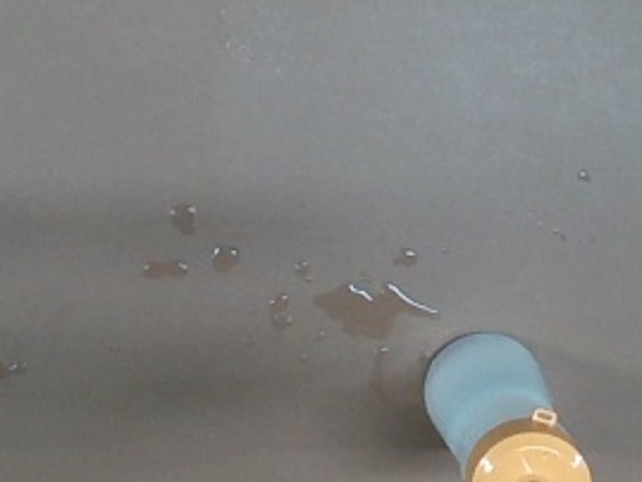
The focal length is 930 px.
Length of the straight line joining point (371, 103) and point (523, 232) (inches)? Answer: I'd say 4.6 in.
How far into the scene is point (523, 232), counting from the camera (inches)? Answer: About 21.3 in from the camera.
How far from the camera would you say point (328, 454) is (inches)? Answer: That's 22.1 in.
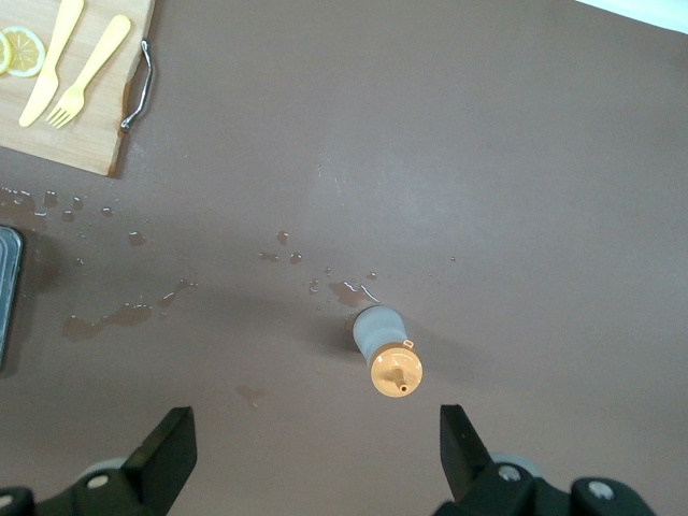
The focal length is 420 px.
Length of the straight line joining point (664, 62) and point (325, 145) (inches)? Answer: I'd say 18.8 in.
How far into the scene is point (124, 16), counting from the camera (inches)? Answer: About 19.8 in from the camera.
How far from the camera would you say point (233, 178) is (inches)? Answer: That's 21.7 in.
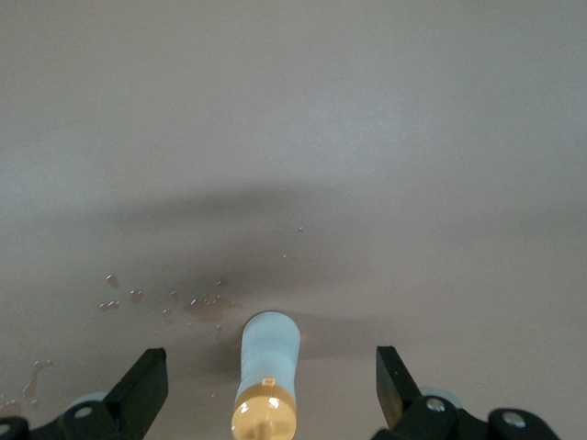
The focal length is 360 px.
Length of the straight line joining point (289, 213) and point (81, 309) (inches)? Answer: I'd say 11.1 in.
How far into the scene is point (287, 195), counting from the camera (inches)? Answer: About 16.6 in from the camera.
How far from the camera would you say point (289, 213) is (inches)? Answer: That's 16.8 in.
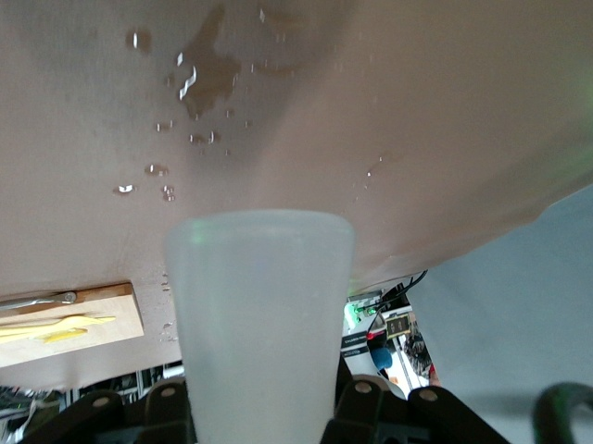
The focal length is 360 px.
Length of the straight line joining point (377, 408) and point (379, 191) (inches)? Answer: I'd say 12.8 in.
How far into the scene is point (421, 212), counting from the camera (inches)? Answer: About 20.8 in from the camera.
How far from the camera would you say point (379, 191) is (inches)? Answer: That's 16.1 in.
